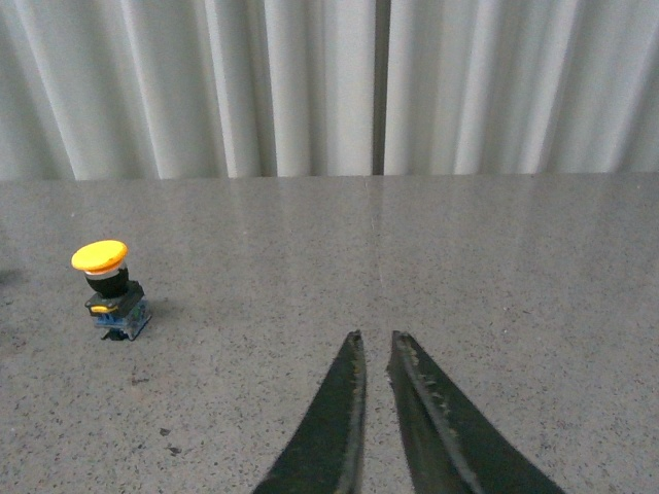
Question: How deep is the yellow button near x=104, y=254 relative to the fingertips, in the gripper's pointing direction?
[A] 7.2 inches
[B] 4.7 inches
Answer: A

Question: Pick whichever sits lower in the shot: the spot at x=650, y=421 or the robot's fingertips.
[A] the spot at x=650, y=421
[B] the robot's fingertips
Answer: A

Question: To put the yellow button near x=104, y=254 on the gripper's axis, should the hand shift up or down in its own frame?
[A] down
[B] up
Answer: A

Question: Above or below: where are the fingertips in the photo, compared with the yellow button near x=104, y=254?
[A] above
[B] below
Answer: B

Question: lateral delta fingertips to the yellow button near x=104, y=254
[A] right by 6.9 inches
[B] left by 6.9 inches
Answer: B

